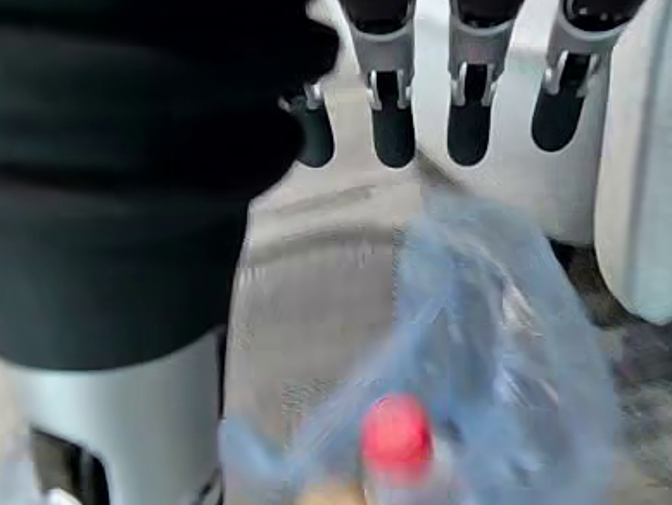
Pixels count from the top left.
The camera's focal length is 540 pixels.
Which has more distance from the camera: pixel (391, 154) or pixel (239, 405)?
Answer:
Pixel (239, 405)
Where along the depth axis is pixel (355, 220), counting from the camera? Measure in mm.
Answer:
627mm
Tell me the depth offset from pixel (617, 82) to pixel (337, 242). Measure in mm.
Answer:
347mm
